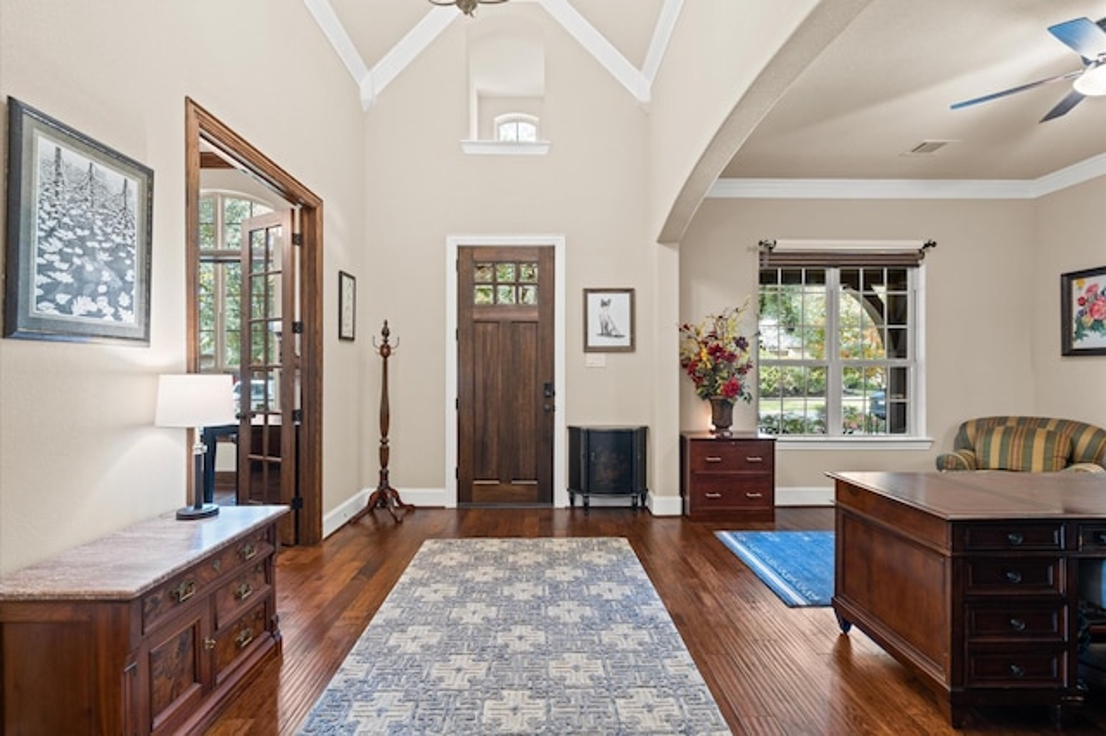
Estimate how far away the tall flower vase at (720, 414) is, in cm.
509.8
